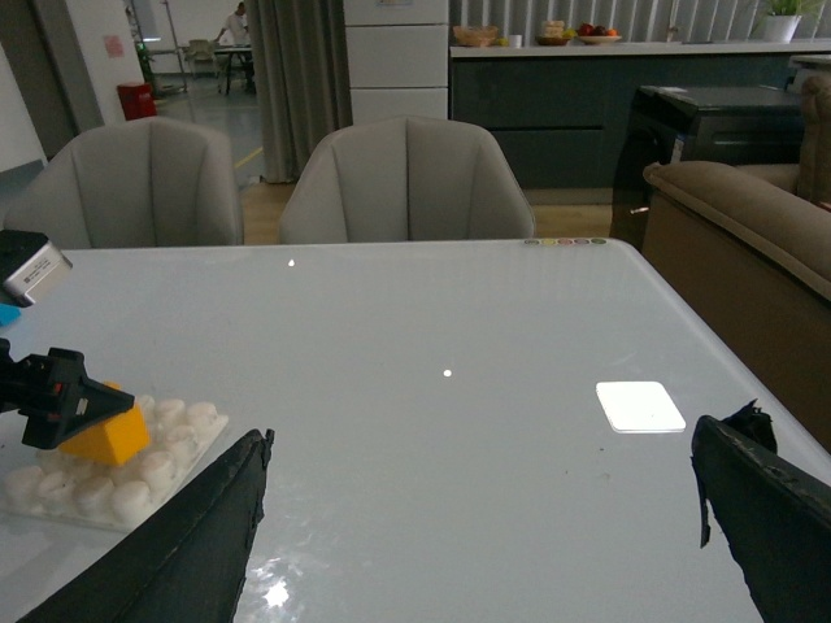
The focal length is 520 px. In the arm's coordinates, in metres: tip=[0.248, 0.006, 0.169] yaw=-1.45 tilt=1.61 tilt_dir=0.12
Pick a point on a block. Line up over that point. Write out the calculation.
Block: at (108, 435)
Going straight down, the gripper lands: below the picture
Offset right in the picture ≈ -0.243 m
Offset up in the picture ≈ 0.216 m
Picture right, in the arm's axes = (cos(yaw), sin(yaw)) = (cos(-1.45), sin(-1.45)) = (0.121, -0.993)
Picture up, in the arm's axes = (-sin(yaw), cos(yaw)) = (0.993, 0.121)
Move = offset right · picture right + offset up · picture up = -0.243 · (0.121, -0.993) + 0.216 · (0.993, 0.121) = (0.185, 0.267) m
Goal = tip + move = (0.248, 0.006) + (0.185, 0.267) = (0.433, 0.273) m
Distance to move = √(0.185² + 0.267²) = 0.325 m
Lined up already (within 0.02 m)? 0.325 ≥ 0.02, so no
